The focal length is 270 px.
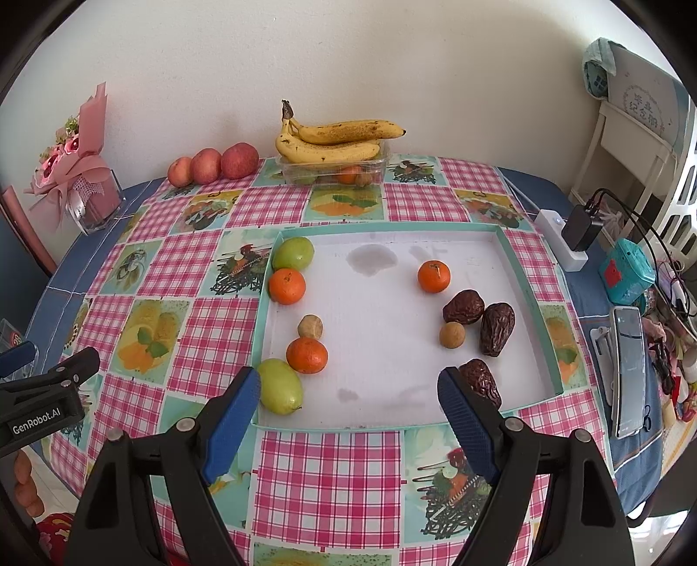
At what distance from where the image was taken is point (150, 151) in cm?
47.3

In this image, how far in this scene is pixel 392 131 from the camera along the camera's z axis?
371mm

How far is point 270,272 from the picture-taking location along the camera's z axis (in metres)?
0.287

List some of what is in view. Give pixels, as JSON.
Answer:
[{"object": "charger", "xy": [582, 228]}, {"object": "teal box", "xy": [625, 270]}, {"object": "phone", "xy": [627, 370]}]

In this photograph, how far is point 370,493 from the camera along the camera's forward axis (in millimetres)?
178

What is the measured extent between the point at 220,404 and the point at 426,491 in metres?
0.192

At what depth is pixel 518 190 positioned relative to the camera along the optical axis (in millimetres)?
412

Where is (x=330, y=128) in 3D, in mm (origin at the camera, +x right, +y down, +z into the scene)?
(-27, -281, 375)

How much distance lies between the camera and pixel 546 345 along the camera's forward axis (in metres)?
0.218

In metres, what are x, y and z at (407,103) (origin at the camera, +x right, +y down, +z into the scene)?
(0.118, -0.381, 0.409)

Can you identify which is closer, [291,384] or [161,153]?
[291,384]

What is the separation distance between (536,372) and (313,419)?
0.234 m

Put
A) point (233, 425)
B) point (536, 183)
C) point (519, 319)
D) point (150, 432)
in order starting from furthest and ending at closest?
point (536, 183), point (519, 319), point (150, 432), point (233, 425)

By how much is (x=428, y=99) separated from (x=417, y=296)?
1.343ft

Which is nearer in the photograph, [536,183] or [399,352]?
[399,352]

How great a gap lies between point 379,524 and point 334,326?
0.195 metres

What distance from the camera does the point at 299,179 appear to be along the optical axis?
40.1cm

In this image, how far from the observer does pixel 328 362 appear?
24.8cm
